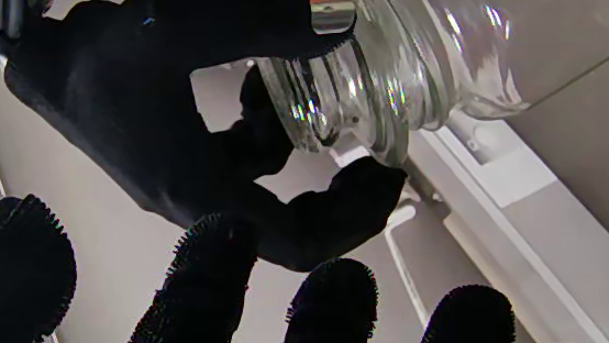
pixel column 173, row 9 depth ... 19.2 centimetres
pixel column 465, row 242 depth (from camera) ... 51.6 centimetres
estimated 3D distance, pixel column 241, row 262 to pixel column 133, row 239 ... 42.4 centimetres
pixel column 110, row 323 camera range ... 49.6 centimetres
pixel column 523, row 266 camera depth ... 50.3 centimetres
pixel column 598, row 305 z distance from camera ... 48.7 centimetres
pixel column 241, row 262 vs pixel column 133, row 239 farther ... pixel column 133, row 239
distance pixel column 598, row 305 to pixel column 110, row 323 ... 38.6 centimetres
